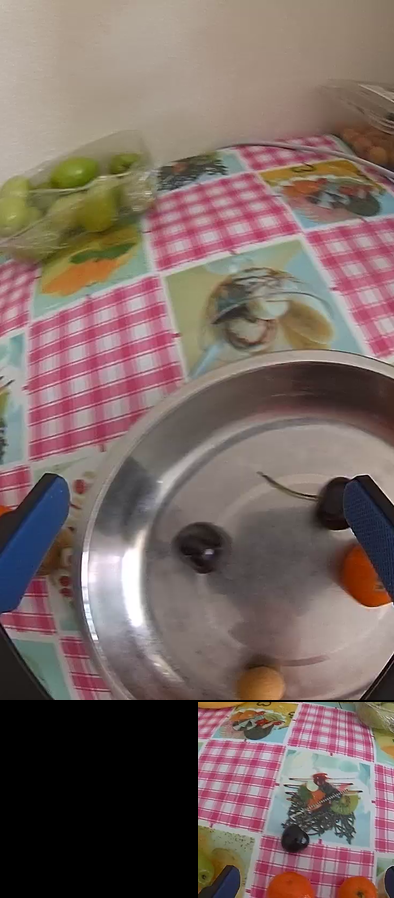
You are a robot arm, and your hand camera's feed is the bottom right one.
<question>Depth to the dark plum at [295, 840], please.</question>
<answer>Roughly 6.8in.</answer>
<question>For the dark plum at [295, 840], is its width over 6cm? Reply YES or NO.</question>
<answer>NO.</answer>
